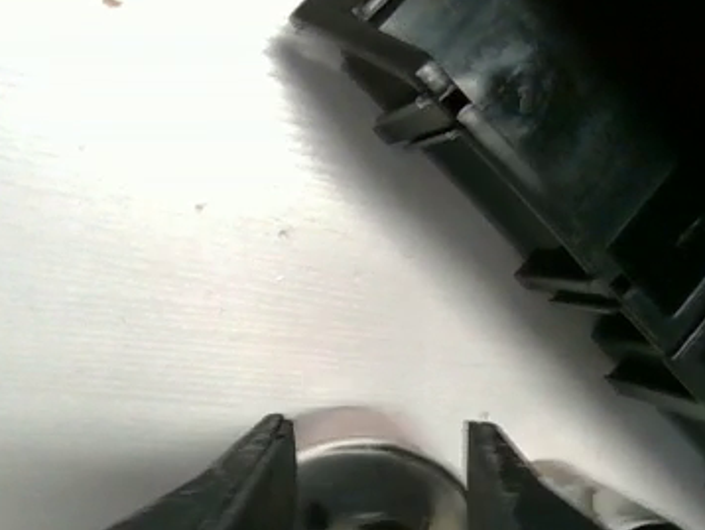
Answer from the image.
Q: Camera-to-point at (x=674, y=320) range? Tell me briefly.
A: Roughly 278 mm from the viewpoint.
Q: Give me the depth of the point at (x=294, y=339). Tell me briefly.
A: About 322 mm from the camera.
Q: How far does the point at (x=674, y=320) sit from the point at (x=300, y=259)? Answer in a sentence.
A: It comes to 149 mm.
